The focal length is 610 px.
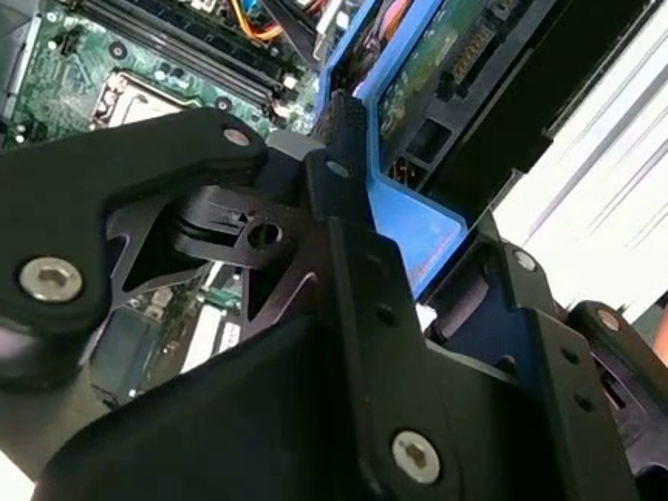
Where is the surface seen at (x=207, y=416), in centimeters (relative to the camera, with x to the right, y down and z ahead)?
(-1.3, 1.7, 6.6)

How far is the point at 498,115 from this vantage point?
0.418ft

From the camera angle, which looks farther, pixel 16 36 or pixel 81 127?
pixel 81 127

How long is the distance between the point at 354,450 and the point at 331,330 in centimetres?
1.9

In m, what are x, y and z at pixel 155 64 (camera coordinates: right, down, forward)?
(-0.118, -0.123, 0.398)

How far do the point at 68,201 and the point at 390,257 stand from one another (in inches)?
1.81

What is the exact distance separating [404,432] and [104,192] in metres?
0.05

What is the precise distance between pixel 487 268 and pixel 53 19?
0.36 m

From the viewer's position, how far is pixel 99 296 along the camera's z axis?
0.227 ft

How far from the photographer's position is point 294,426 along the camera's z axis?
0.231ft

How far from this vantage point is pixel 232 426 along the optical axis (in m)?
0.07

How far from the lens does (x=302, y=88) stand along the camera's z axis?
40.3 centimetres

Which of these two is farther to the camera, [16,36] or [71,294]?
[16,36]

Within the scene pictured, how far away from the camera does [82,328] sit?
66 millimetres

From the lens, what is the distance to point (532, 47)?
0.391ft

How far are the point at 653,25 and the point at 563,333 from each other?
37.5cm

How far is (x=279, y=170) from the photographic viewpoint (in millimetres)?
113

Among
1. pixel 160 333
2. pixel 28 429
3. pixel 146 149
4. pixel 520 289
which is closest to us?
pixel 28 429

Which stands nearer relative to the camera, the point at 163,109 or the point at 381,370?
the point at 381,370

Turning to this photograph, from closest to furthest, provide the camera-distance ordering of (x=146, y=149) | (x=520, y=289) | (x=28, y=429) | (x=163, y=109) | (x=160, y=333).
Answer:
(x=28, y=429) → (x=146, y=149) → (x=520, y=289) → (x=163, y=109) → (x=160, y=333)

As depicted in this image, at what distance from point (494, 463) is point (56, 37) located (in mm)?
404

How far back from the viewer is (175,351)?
0.47m

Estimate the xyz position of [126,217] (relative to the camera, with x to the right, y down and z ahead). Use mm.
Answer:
(-29, -5, 86)
